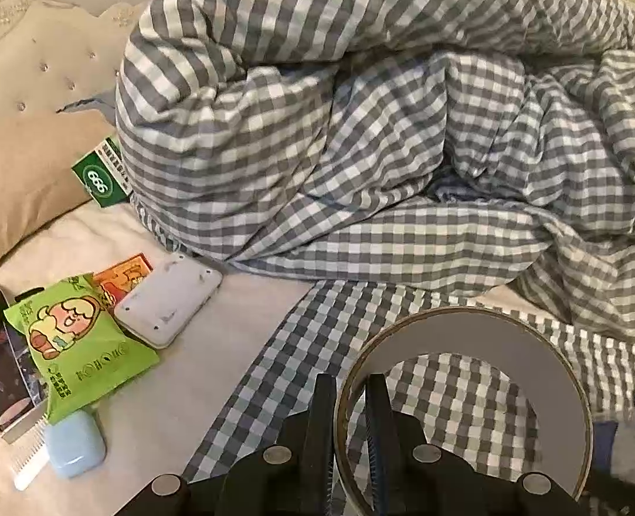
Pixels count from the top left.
I'd like the distance from the camera to pixel (144, 97). Give it in millimetres. Answer in JSON.
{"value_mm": 193}
I need the actual distance from pixel (144, 97) to pixel (554, 299), not the on-screen one. Give it in millimetres. Answer in JSON.
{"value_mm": 401}
What's the distance to pixel (509, 349) from the camera position? Give it in millimetres. Answer in JSON.
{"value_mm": 117}
For the log: distance between pixel (584, 425) and pixel (509, 349)? Give it in millimetres. Answer in JSON.
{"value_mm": 42}
